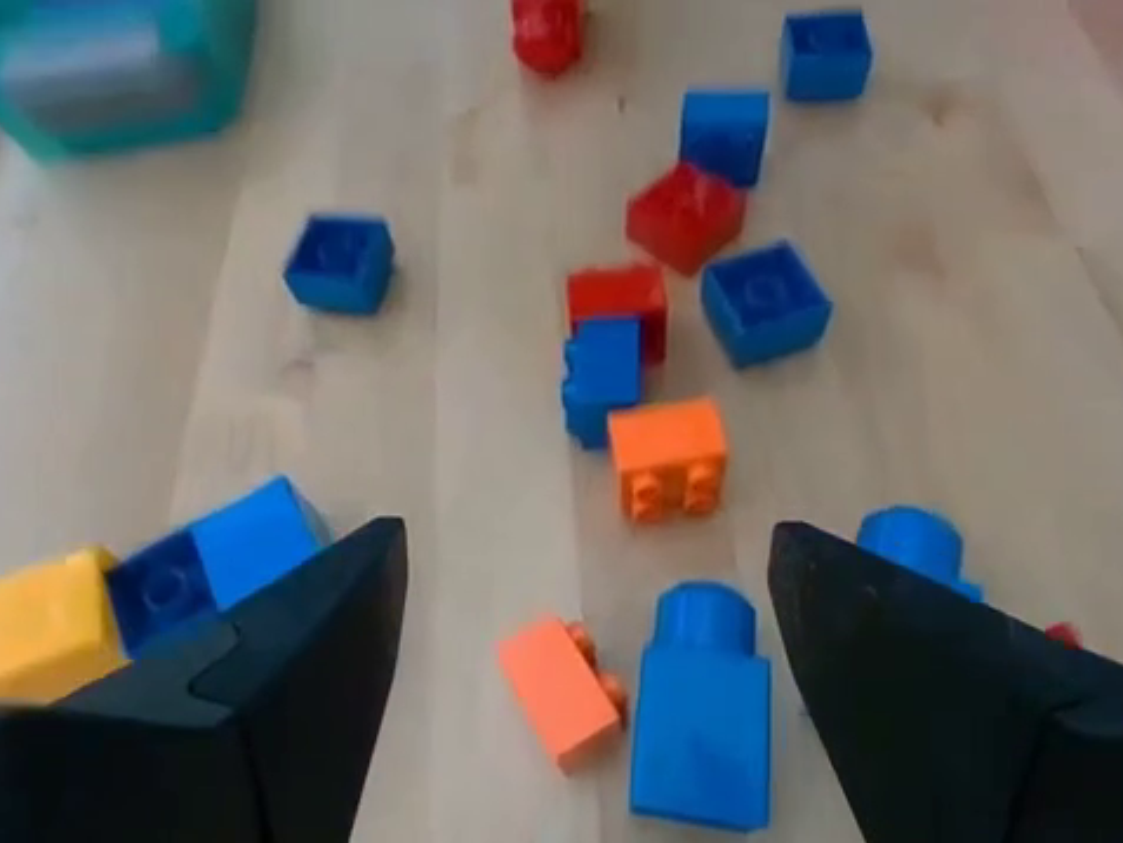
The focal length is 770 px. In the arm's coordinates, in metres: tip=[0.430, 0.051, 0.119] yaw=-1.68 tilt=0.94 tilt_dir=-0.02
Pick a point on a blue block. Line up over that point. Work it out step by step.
Blue block: at (700, 705)
Going straight down, the gripper lands at: (616, 717)
Error right in the image ≈ 0.020 m
Error up in the image ≈ 0.002 m
Image right, in the arm's axes = (cos(yaw), sin(yaw)) = (cos(-1.68), sin(-1.68)) = (-0.109, -0.994)
Image up, in the arm's axes = (-sin(yaw), cos(yaw)) = (0.994, -0.109)
Move = error right * image right + error up * image up = 0.020 * (-0.109, -0.994) + 0.002 * (0.994, -0.109) = (0.000, -0.020) m
Target = tip + move = (0.430, 0.051) + (0.000, -0.020) = (0.430, 0.031) m
Length of the move = sqrt(0.000^2 + (-0.020)^2) = 0.02000 m
Lined up before moving (within 0.02 m)? 0.02000 >= 0.02, so no
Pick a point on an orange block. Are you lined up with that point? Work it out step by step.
Orange block: at (672, 460)
Going straight down, the gripper lands at: (616, 717)
Error right in the image ≈ 0.020 m
Error up in the image ≈ 0.069 m
Image right, in the arm's axes = (cos(yaw), sin(yaw)) = (cos(-1.68), sin(-1.68)) = (-0.109, -0.994)
Image up, in the arm's axes = (-sin(yaw), cos(yaw)) = (0.994, -0.109)
Move = error right * image right + error up * image up = 0.020 * (-0.109, -0.994) + 0.069 * (0.994, -0.109) = (0.066, -0.027) m
Target = tip + move = (0.430, 0.051) + (0.066, -0.027) = (0.496, 0.024) m
Length of the move = sqrt(0.066^2 + (-0.027)^2) = 0.071 m
Lined up (within 0.02 m)? 0.071 >= 0.02, so no
